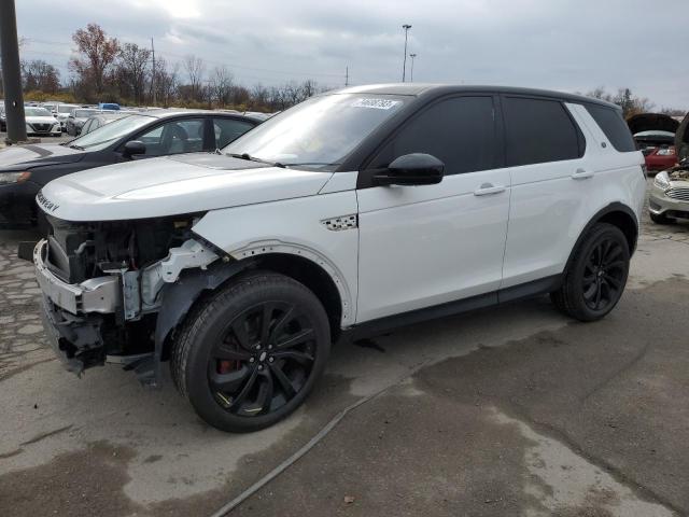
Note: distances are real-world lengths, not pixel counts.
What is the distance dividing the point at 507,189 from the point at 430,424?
1.65m

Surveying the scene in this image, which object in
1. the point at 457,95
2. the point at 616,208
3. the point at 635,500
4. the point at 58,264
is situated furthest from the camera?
the point at 616,208

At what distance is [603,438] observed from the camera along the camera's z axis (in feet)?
10.2

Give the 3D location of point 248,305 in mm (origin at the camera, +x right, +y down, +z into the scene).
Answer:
(-471, 229, 2850)

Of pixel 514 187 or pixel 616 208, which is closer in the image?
pixel 514 187

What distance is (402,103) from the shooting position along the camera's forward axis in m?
3.56

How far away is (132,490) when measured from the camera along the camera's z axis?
102 inches

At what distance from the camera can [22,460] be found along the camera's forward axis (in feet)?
9.19

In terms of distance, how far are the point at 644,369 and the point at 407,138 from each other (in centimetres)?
231

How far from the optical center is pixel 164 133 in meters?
6.89

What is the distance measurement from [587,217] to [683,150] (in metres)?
9.98

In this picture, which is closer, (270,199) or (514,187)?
(270,199)

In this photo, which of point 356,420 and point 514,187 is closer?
point 356,420

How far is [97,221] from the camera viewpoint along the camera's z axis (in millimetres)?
2645

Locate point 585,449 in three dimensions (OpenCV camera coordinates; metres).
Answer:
(1.24, 0.99, 3.01)

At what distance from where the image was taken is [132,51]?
6406 centimetres

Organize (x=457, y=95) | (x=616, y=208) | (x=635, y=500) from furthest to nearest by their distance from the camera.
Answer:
(x=616, y=208) → (x=457, y=95) → (x=635, y=500)

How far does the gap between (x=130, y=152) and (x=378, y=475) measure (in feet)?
14.6

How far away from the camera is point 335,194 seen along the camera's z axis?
10.2 feet

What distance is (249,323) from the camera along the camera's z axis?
2.95 meters

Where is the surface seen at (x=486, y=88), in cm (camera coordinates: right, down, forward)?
(97, -116, 398)

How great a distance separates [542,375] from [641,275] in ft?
11.4

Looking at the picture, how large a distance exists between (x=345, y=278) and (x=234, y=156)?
1.23 metres
